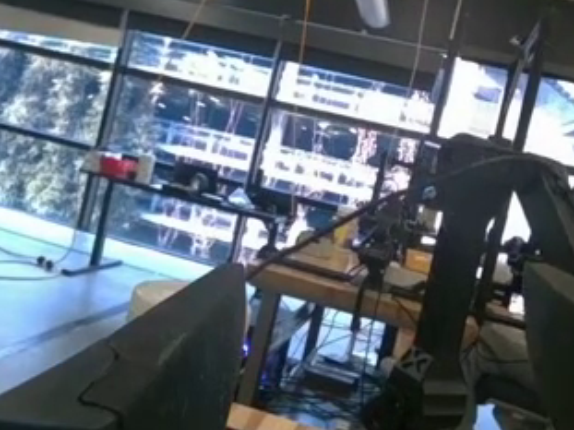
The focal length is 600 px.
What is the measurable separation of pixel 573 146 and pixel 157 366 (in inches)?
187.50

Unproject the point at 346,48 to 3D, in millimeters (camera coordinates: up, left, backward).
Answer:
(1305, -468, -4608)

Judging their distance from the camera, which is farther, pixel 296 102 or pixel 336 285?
pixel 296 102

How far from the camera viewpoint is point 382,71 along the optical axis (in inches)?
178.94

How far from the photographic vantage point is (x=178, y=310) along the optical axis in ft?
0.28

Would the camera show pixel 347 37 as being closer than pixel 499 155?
No

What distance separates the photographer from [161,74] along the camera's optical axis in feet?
16.12

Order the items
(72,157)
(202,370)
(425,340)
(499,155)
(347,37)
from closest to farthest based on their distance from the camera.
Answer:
1. (202,370)
2. (499,155)
3. (425,340)
4. (347,37)
5. (72,157)

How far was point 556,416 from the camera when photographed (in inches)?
3.59

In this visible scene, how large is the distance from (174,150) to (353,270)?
3.03m

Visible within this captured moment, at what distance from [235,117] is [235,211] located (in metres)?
0.83

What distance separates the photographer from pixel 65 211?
5.06m

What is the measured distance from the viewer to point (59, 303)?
381.7 cm

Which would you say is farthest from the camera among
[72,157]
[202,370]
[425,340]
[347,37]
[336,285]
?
[72,157]

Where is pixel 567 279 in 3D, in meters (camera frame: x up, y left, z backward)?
(-0.011, -0.046, -0.095)

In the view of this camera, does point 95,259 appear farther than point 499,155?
Yes

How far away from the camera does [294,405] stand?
2671mm

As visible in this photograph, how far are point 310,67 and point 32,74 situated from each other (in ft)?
7.77

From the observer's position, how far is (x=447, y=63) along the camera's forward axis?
444.3cm

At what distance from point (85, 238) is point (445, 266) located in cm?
470.8

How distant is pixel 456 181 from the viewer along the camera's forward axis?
600 mm

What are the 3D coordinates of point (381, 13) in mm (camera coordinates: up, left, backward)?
(1518, -712, -4386)

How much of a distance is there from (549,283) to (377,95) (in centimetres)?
460.6
